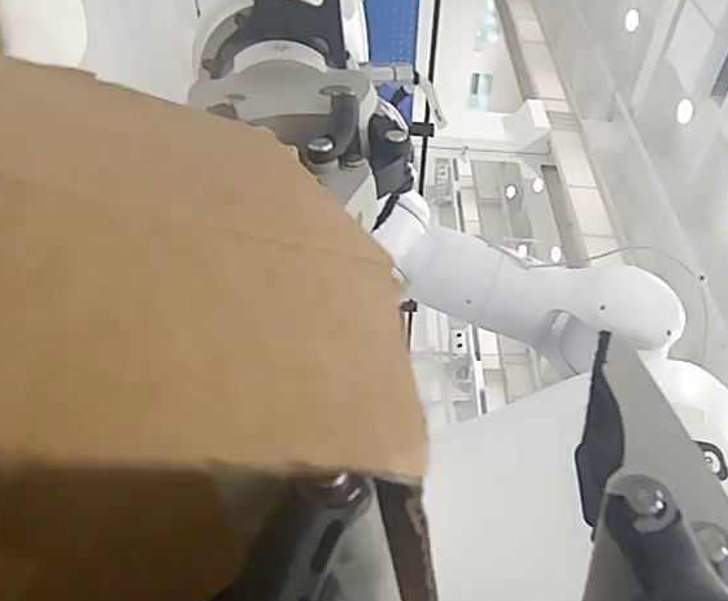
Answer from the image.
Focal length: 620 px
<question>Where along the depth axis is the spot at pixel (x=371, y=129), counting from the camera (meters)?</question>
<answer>0.24 m</answer>
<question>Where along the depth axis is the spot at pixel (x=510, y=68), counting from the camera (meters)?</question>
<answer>6.57 m</answer>
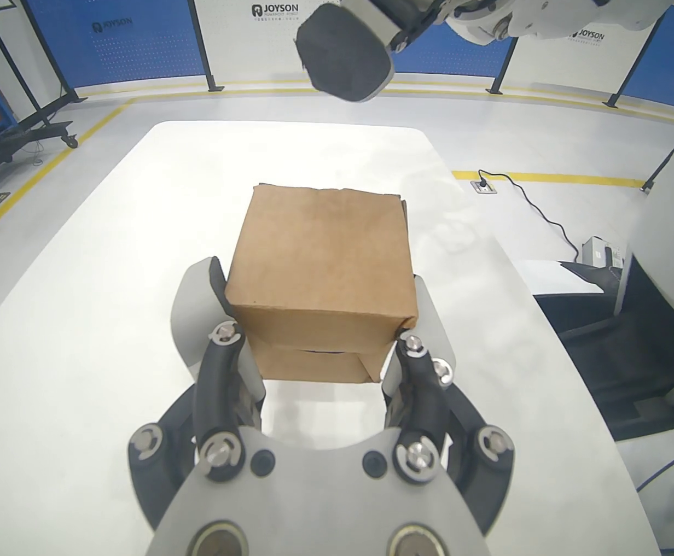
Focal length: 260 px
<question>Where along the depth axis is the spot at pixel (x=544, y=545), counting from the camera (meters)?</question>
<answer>0.16 m</answer>
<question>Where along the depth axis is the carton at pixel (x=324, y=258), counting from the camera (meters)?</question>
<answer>0.11 m</answer>
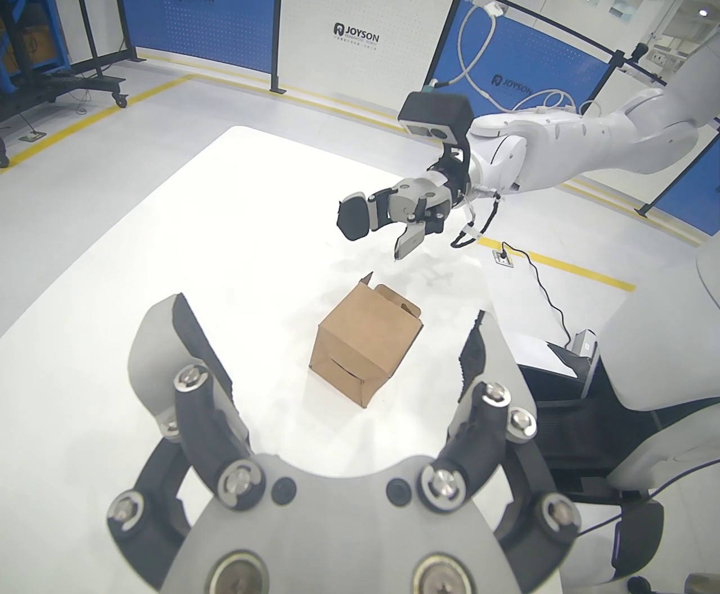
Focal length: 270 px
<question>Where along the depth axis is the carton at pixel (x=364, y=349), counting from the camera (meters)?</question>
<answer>0.24 m</answer>
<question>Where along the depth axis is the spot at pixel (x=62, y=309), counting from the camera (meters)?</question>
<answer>0.27 m</answer>
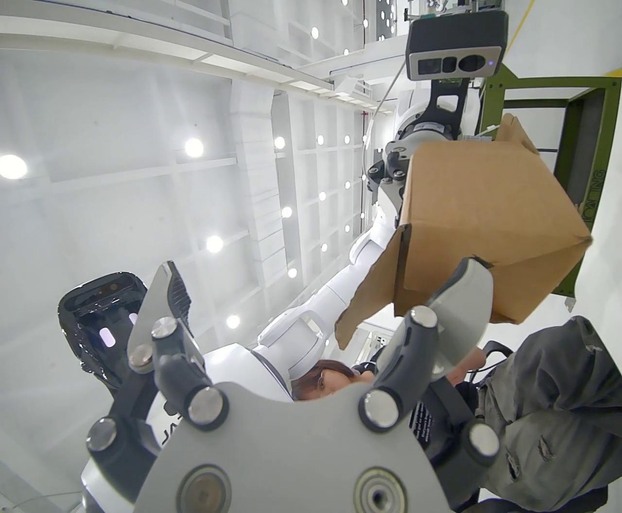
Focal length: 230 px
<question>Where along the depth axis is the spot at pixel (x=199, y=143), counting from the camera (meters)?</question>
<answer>4.17 m</answer>
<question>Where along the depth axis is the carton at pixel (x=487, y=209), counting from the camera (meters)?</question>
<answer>0.11 m</answer>
